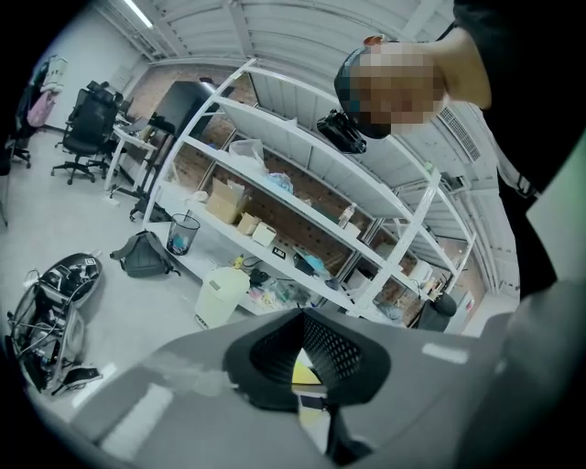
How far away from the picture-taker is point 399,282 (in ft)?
5.155

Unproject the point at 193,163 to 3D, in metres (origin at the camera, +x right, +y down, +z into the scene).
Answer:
(-1.272, -0.911, 1.368)

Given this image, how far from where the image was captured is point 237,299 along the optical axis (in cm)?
76.9

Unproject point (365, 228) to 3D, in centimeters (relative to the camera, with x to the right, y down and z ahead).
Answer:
(78.7, -9.2, 146.4)

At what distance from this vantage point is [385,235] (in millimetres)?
1461

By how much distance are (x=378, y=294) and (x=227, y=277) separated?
5.913 feet

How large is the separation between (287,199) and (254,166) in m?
0.393

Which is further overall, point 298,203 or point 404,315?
point 404,315

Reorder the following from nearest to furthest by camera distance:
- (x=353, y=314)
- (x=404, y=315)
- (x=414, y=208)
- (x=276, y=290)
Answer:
(x=353, y=314)
(x=276, y=290)
(x=414, y=208)
(x=404, y=315)

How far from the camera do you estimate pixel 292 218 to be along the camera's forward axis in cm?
146.9

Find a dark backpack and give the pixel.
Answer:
(146, 255)

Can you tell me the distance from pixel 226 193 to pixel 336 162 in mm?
801

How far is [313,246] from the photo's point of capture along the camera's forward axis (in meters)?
1.511

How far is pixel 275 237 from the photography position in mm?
1499

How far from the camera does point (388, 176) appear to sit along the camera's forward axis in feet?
3.961

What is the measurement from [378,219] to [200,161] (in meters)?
2.206

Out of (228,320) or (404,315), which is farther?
(404,315)

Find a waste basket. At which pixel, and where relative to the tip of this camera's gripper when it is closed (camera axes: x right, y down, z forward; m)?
(183, 234), offset (-0.836, -0.073, 0.745)

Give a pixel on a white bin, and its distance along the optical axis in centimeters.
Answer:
(220, 296), 61.8 centimeters

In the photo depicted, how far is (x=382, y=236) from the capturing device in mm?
1461
